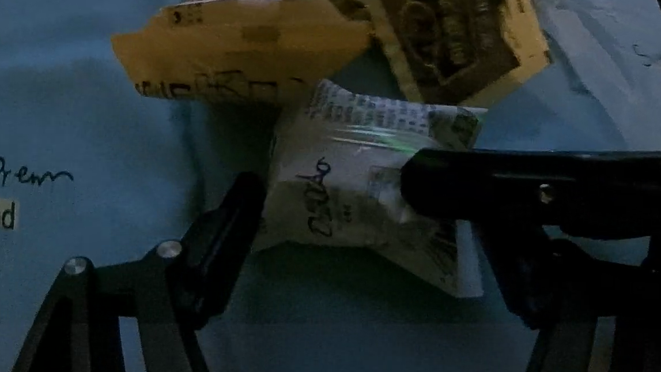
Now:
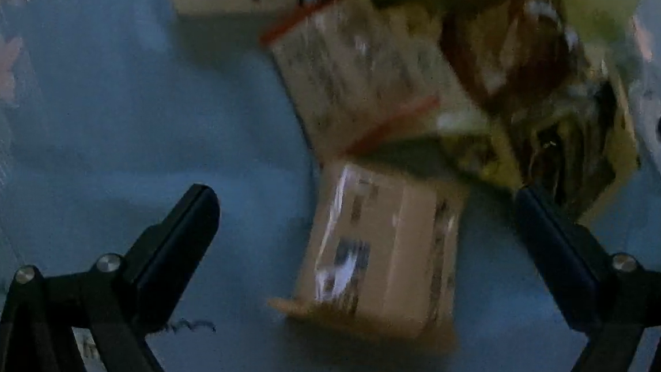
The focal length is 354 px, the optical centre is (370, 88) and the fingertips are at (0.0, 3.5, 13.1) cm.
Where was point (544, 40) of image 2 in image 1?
out of view
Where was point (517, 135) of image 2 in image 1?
out of view
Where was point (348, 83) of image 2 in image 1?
out of view
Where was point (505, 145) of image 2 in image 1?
[376, 2]
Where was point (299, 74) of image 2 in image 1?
out of view
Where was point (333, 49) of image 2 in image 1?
out of view
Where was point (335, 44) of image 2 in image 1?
out of view
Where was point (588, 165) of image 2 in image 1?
[478, 39]
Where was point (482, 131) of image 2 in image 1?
out of view
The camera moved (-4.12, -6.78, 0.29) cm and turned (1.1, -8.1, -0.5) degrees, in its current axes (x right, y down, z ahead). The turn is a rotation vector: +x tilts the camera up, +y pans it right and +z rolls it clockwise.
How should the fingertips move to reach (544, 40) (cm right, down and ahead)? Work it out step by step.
Match in image 1: out of view, so can't triangulate
Depth ~ 19.2 cm
Right of the camera ~ 10.4 cm
Down from the camera ~ -2.8 cm
Offset = (right, down, depth) - fingertips = (10.4, -2.8, 19.2) - (0.0, 3.5, 13.1) = (10.4, -6.3, 6.1) cm
If I closed now, would that point be between the fingertips? no
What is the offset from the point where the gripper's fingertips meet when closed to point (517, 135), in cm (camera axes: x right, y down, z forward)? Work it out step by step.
Match in image 1: out of view, so can't triangulate
Depth ~ 16.2 cm
Right of the camera ~ 7.2 cm
Down from the camera ~ 2.3 cm
Offset = (right, down, depth) - fingertips = (7.2, 2.3, 16.2) - (0.0, 3.5, 13.1) = (7.2, -1.2, 3.1) cm
If I closed now, would that point be between the fingertips? no
